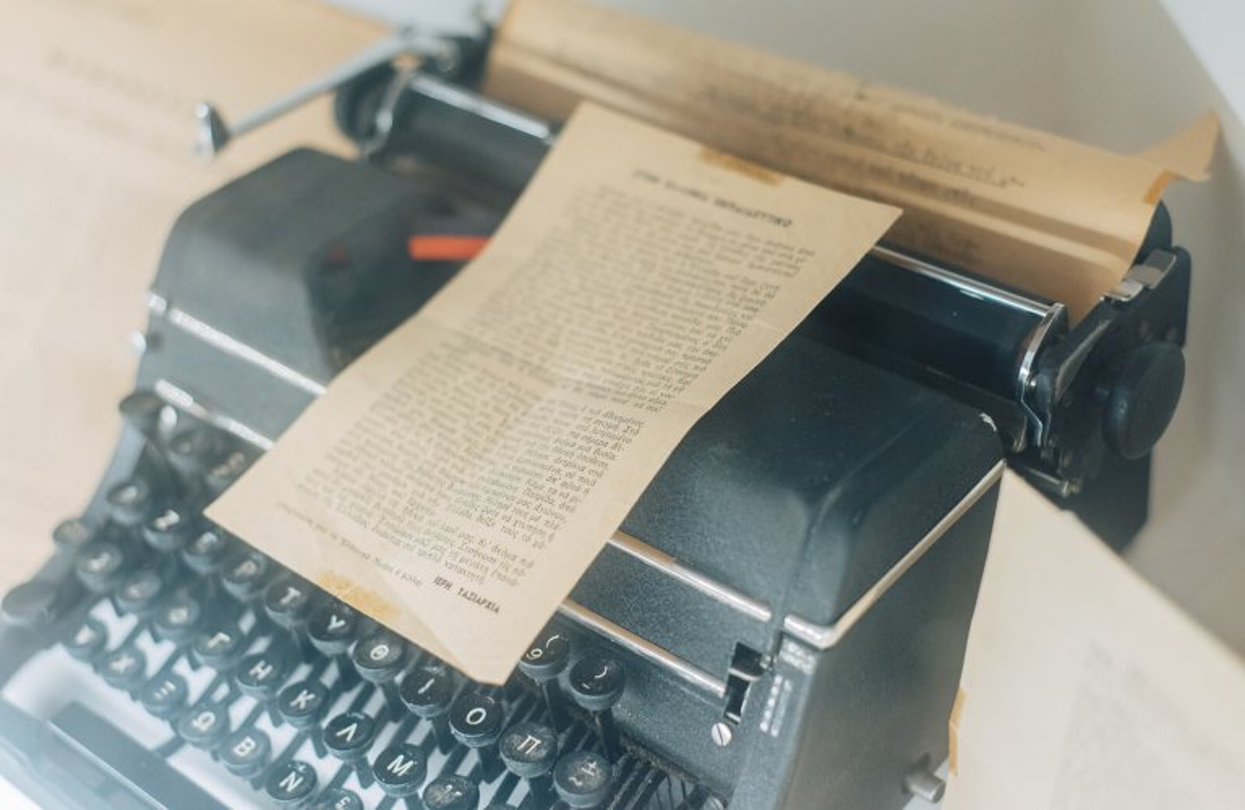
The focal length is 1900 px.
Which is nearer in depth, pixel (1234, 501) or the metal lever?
Pixel (1234, 501).
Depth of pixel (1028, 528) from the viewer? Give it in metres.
0.502 meters.
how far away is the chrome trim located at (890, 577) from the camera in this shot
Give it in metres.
0.538 meters.
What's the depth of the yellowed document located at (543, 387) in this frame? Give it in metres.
0.594 meters.
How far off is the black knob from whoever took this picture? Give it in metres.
0.561 meters.
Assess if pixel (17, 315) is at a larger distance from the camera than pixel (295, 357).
Yes.
